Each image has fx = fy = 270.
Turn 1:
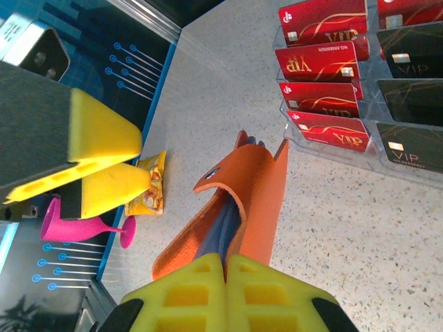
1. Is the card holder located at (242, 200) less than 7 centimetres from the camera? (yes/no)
No.
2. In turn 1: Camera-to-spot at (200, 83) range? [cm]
57 centimetres.
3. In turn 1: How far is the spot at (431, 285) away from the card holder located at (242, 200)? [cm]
19 centimetres.
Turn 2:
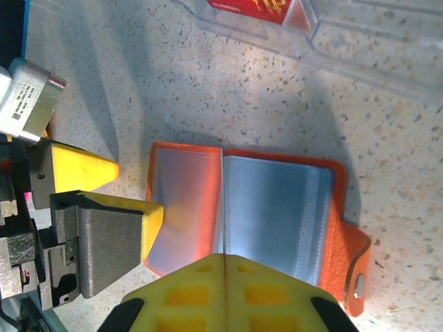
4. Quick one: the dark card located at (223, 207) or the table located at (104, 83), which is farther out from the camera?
The table.
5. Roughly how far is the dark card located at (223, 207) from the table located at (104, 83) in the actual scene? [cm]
22 centimetres.
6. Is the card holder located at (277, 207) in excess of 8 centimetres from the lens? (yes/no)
Yes.
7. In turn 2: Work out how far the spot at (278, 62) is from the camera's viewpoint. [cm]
16 centimetres.
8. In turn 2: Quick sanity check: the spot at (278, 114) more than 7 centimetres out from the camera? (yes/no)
Yes.
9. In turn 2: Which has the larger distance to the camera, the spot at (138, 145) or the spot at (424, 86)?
The spot at (138, 145).
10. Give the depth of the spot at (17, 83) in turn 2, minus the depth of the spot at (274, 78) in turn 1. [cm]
-26 centimetres.
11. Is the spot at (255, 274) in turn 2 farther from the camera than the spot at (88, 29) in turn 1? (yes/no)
No.
